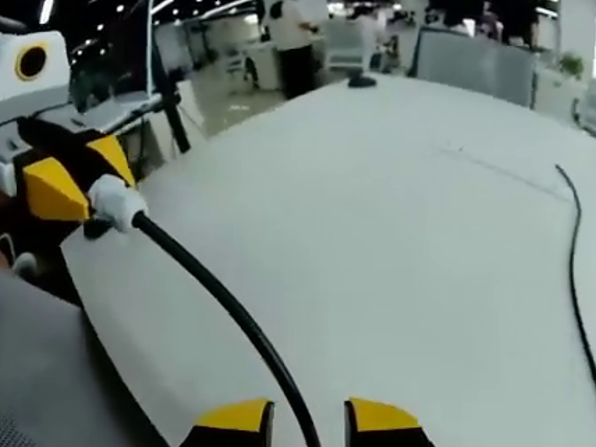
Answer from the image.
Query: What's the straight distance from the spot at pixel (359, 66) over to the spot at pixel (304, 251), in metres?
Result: about 3.030m
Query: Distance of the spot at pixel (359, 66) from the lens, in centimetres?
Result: about 274.8cm
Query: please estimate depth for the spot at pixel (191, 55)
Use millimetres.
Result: about 4709mm
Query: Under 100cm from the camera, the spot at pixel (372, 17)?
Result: no
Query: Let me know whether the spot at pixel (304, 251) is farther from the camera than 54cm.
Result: no
